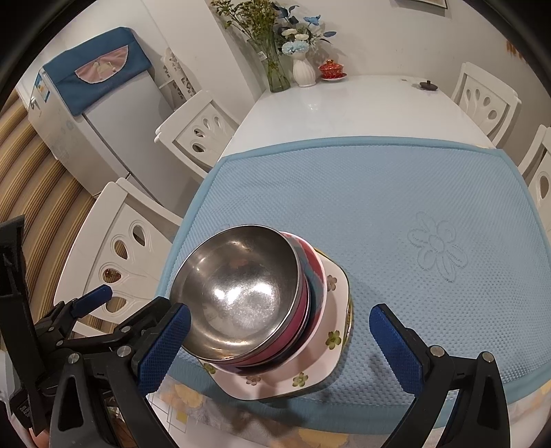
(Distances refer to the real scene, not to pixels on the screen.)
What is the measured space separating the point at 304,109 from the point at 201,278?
586 mm

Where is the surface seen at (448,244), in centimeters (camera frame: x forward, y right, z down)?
(20.2, 21.8, 0.1)

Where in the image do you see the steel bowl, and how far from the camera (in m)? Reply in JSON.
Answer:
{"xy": [238, 293], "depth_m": 0.163}

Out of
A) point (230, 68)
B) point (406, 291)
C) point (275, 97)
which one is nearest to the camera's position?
point (406, 291)

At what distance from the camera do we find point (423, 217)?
234 millimetres

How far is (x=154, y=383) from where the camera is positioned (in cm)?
6.0

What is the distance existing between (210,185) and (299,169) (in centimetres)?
19.5

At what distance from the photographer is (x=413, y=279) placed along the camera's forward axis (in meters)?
0.200

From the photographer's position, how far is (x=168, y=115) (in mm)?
786

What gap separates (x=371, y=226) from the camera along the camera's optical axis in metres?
0.253

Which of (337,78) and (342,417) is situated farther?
(337,78)

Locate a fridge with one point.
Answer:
(90,114)

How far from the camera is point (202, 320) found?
0.154 m

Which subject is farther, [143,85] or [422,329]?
[143,85]

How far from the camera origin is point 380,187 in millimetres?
285

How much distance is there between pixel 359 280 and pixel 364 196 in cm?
13.0

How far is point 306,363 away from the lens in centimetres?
16.0

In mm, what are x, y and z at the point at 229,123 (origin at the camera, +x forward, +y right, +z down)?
(701, -179, -457)

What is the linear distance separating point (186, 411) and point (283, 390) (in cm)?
15.4
